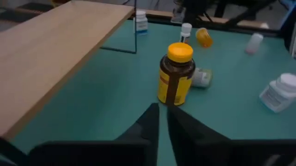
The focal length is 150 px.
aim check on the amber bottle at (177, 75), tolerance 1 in No.
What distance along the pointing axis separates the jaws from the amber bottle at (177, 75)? 171 mm.
